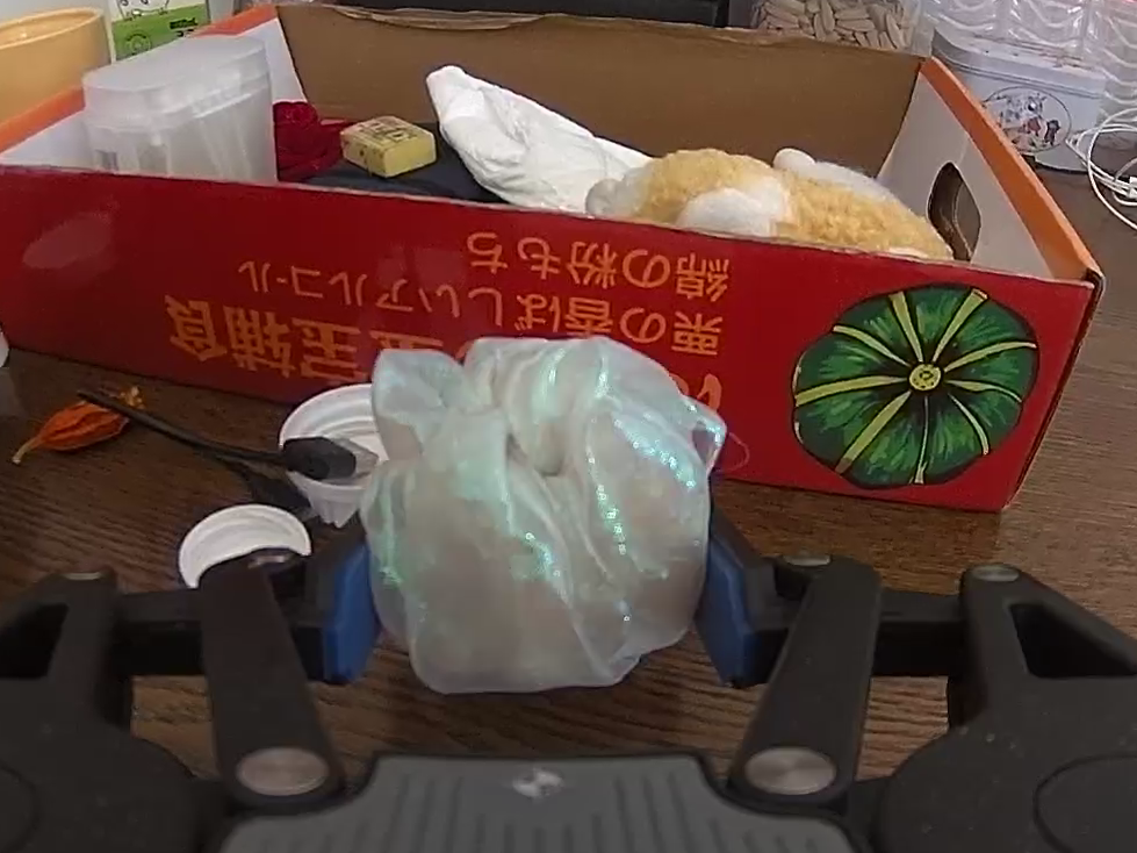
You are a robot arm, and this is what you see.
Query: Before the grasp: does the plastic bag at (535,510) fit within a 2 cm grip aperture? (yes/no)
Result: No
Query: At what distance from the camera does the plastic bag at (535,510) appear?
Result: About 10.9 cm
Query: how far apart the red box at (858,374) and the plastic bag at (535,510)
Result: About 11.1 cm
